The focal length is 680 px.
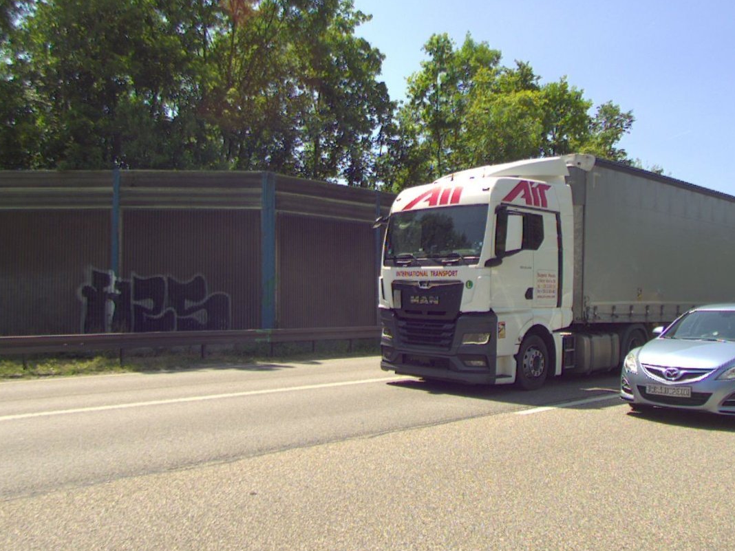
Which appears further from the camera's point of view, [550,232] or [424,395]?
[550,232]

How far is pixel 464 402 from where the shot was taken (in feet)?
32.5

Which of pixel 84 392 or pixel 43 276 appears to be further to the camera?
pixel 43 276

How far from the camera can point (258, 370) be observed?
1395cm

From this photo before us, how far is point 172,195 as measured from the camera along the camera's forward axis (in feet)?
59.9

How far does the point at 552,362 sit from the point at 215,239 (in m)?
9.96

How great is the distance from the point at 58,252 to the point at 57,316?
5.42 ft

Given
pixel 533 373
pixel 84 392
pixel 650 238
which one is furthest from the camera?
pixel 650 238

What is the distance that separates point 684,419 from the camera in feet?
28.5

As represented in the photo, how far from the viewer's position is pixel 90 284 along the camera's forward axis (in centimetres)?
1775

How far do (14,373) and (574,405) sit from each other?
9.74 meters

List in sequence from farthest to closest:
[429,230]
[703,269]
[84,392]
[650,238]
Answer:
[703,269]
[650,238]
[429,230]
[84,392]

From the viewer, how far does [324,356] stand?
17.2 m

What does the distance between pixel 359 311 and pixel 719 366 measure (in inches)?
512

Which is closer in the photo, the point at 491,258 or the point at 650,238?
the point at 491,258

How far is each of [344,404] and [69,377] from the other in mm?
5872

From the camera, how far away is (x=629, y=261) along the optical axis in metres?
13.6

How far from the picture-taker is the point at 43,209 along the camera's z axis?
1775 centimetres

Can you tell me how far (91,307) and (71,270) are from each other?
1072 millimetres

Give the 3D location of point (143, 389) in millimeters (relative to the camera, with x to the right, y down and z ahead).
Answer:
(-3599, 1767, 10724)

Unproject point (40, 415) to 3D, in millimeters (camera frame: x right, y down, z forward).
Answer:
(-4072, 1678, 8230)

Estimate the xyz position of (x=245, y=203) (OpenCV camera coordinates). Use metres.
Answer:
(-3.33, -1.89, 18.44)

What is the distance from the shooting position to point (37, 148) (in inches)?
723
